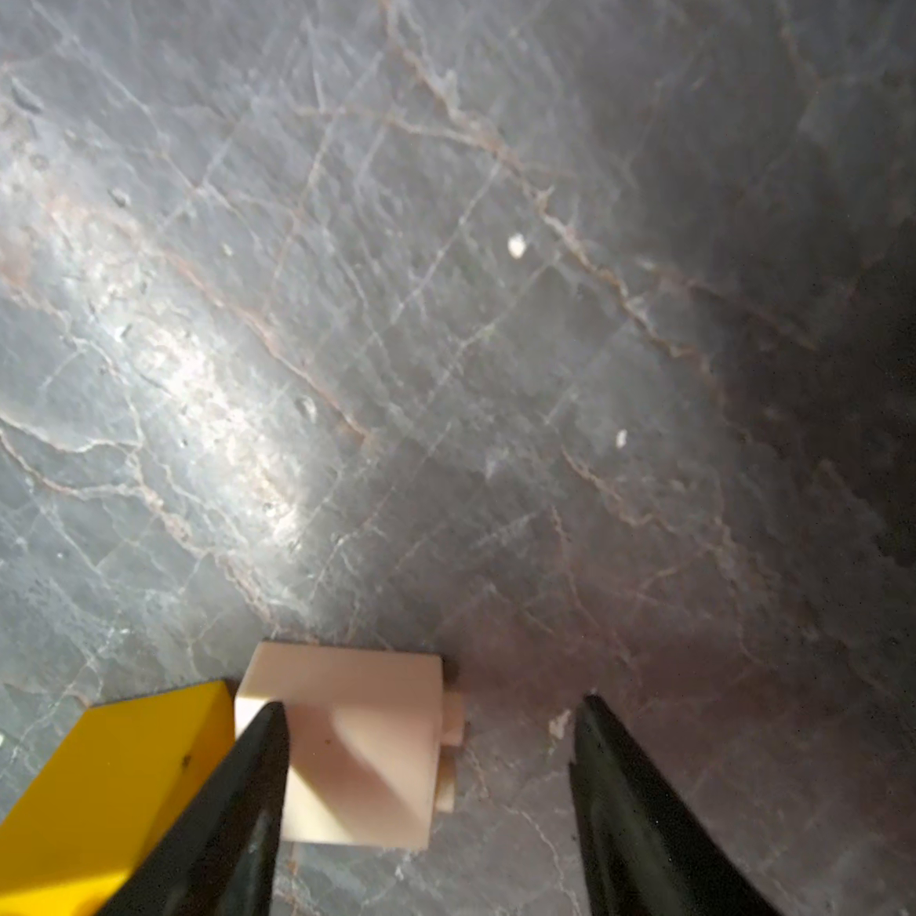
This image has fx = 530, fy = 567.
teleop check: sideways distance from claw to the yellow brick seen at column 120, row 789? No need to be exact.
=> Left: 2 inches.
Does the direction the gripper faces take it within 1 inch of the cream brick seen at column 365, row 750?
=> Yes.
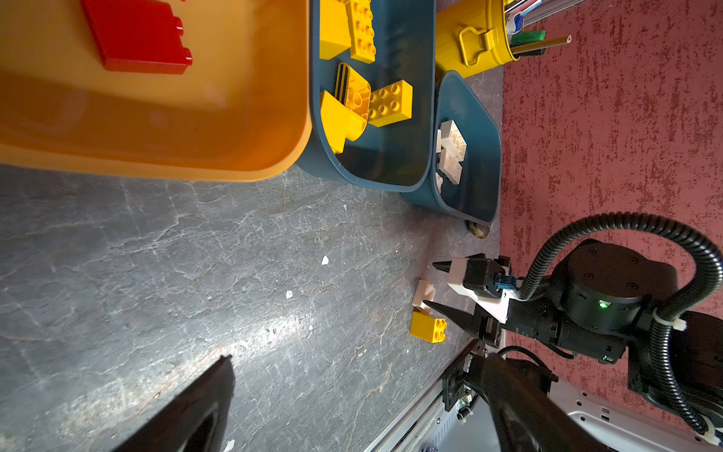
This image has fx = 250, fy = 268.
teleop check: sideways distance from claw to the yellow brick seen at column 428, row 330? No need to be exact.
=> Right: 4 inches.
